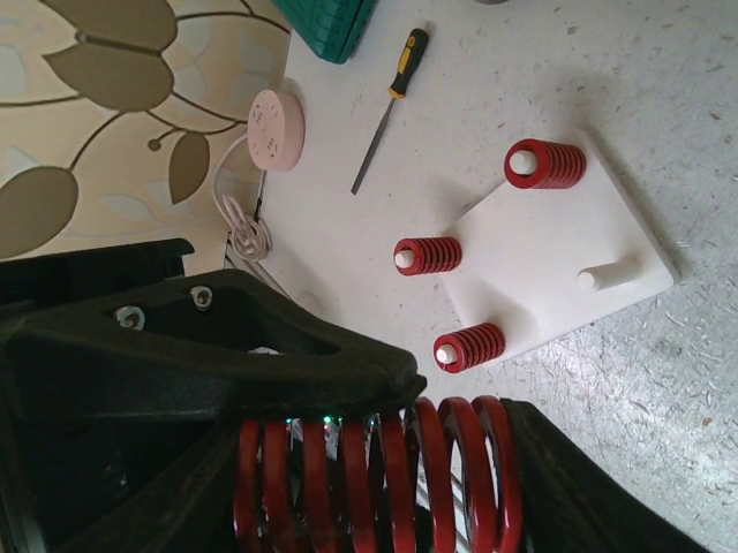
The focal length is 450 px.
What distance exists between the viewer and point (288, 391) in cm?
9.3

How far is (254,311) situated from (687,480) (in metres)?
0.29

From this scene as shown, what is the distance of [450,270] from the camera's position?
1.256 feet

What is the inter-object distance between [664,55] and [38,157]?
0.63 meters

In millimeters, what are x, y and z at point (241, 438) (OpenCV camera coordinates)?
(-23, 31, 84)

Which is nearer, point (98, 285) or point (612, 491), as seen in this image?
point (612, 491)

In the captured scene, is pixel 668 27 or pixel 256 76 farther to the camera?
pixel 256 76

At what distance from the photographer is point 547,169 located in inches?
10.44

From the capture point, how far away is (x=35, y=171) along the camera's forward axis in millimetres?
535

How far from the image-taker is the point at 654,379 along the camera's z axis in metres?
0.28

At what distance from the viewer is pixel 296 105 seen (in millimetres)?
547

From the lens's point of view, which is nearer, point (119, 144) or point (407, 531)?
point (407, 531)

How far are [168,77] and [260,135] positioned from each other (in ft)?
0.45

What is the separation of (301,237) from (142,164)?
0.802 feet

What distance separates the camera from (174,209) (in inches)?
25.95

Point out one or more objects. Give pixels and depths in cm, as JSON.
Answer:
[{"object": "base plate", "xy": [577, 230], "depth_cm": 30.9}, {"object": "pink disc", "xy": [277, 127], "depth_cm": 54.7}, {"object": "screwdriver", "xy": [392, 104], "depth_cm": 42.9}]

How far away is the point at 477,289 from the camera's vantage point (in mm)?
369

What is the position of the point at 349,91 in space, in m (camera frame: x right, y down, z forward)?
(-0.017, -0.194, 0.474)
